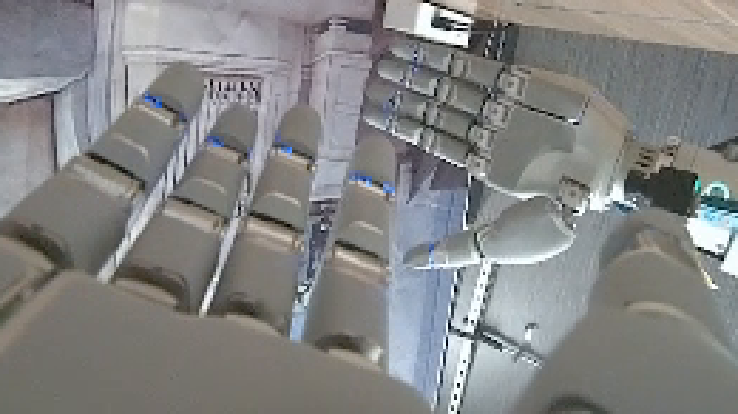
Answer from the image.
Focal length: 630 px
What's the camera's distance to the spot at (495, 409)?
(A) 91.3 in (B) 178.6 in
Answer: (A) 91.3 in
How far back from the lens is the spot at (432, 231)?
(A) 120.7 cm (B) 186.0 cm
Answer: (A) 120.7 cm
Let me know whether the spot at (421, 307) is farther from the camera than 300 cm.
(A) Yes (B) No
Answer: (B) No
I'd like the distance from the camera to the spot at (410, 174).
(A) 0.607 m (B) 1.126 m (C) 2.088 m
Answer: (B) 1.126 m
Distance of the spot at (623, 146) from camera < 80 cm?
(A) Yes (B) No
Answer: (A) Yes
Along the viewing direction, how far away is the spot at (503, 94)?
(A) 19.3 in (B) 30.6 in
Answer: (A) 19.3 in
